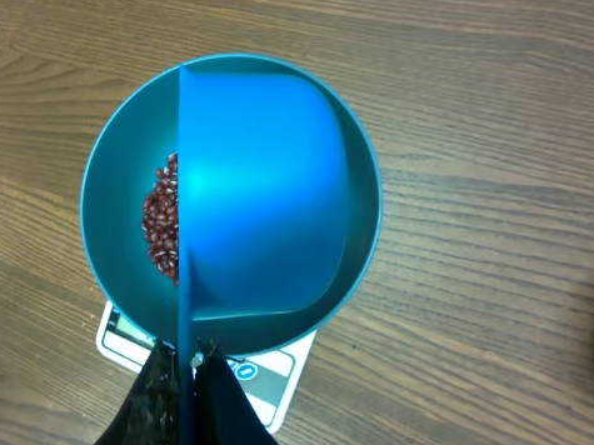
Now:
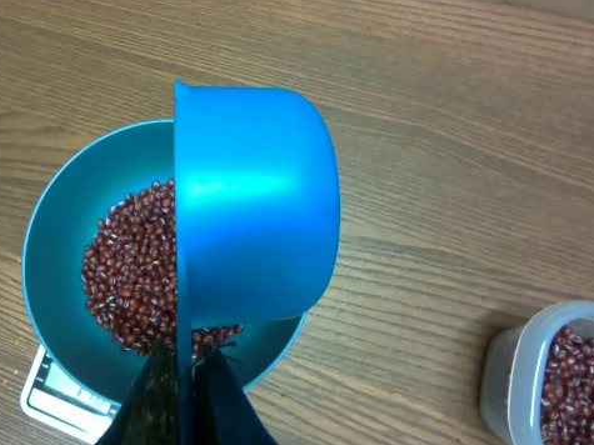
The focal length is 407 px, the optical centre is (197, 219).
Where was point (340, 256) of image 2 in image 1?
[423, 199]
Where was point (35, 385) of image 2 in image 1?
[108, 328]
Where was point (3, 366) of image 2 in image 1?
[81, 311]
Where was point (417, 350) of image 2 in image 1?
[517, 304]
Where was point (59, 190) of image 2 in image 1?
[112, 139]
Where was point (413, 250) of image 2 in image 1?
[517, 189]
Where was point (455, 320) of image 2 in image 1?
[573, 271]
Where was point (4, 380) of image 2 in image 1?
[82, 323]
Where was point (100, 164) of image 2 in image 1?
[152, 110]
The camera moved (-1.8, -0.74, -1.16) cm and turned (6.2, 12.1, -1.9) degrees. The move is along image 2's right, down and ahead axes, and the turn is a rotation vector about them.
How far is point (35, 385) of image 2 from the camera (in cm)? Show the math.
Same point in image 1: (108, 328)
Lens distortion: small
Corrected for the turn = (108, 328) rotated by (-6.2, -12.1, 1.9) degrees = (2, 382)
Parallax in x = 2 - 35 = -33 px
Pixels from centre = 2 - 197 = -195 px
Depth = (focal length * move right - pixels from centre * move ahead) / parallax = (407 * (-1.8) - (-195) * (-1.16)) / (-33) = (-732.6 - 226.2) / (-33) = -958.8 / (-33) = 29.1 cm
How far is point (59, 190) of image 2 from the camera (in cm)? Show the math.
Same point in image 1: (112, 139)
Lens distortion: small
Corrected for the turn = (112, 139) rotated by (-6.2, -12.1, 1.9) degrees = (21, 176)
Parallax in x = 21 - 59 = -38 px
Pixels from centre = 21 - 197 = -176 px
Depth = (focal length * move right - pixels from centre * move ahead) / parallax = (407 * (-1.8) - (-176) * (-1.16)) / (-38) = (-732.6 - 204.16) / (-38) = -936.76 / (-38) = 24.7 cm
